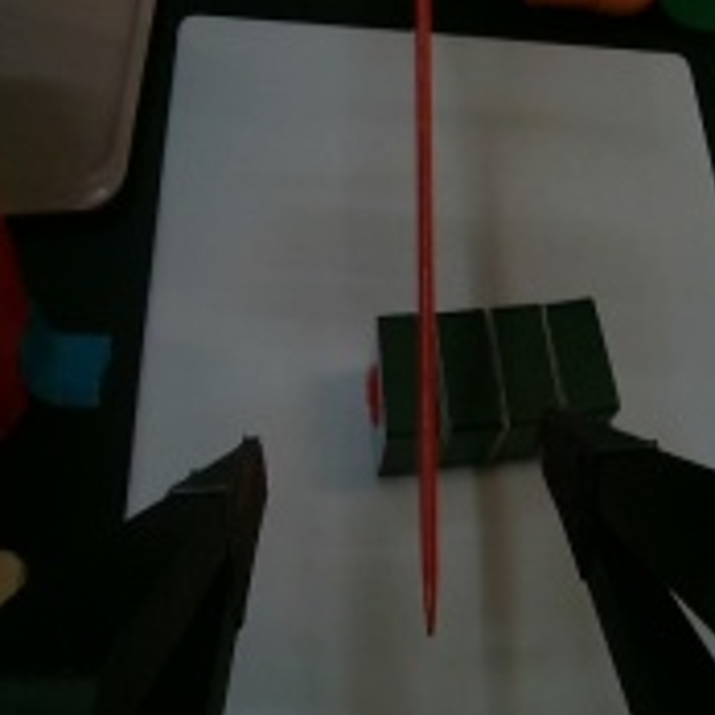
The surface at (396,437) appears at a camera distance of 235 mm.
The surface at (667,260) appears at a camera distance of 313 mm.
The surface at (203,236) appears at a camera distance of 305 mm.
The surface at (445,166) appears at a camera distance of 326 mm.
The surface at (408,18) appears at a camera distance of 360 mm.
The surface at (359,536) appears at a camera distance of 259 mm.
